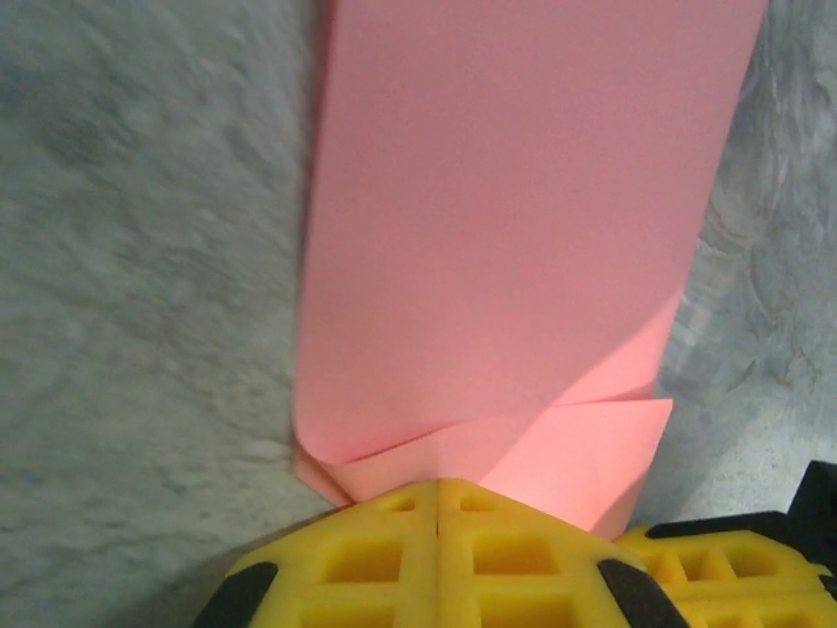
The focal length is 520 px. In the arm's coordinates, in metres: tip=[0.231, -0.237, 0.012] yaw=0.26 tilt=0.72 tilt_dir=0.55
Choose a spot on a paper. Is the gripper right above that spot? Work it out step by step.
Paper: pixel (518, 153)
Where the gripper would land: (427, 504)
Error right in the image: about 0.019 m
Error up in the image: about 0.061 m
Image right, in the arm's axes = (cos(yaw), sin(yaw)) = (cos(0.26), sin(0.26)) = (0.966, 0.257)
Image up, in the arm's axes = (-sin(yaw), cos(yaw)) = (-0.257, 0.966)
Move = error right * image right + error up * image up = 0.019 * (0.966, 0.257) + 0.061 * (-0.257, 0.966) = (0.003, 0.064) m
Target = tip + move = (0.231, -0.237) + (0.003, 0.064) = (0.234, -0.173) m
Distance to move = sqrt(0.003^2 + 0.064^2) = 0.064 m
Lined up (within 0.02 m)? 0.064 >= 0.02, so no
